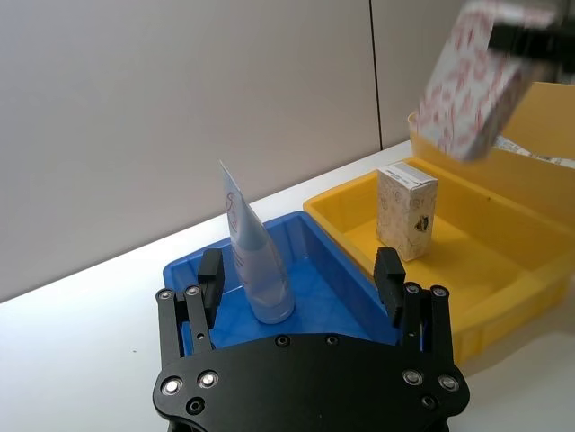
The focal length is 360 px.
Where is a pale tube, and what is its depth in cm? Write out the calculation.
Pixel: (252, 261)
Edge pixels: (232, 250), (269, 235)
Span in the image = sqrt((269 - 232)^2 + (250 - 235)^2) = 40 px
Physical span: about 3.8 cm
Depth = focal length * physical span / span in the image = 360 * 3.8 / 40 = 34.2 cm
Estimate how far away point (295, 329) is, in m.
0.365
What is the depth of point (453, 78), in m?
0.260
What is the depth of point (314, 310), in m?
0.379
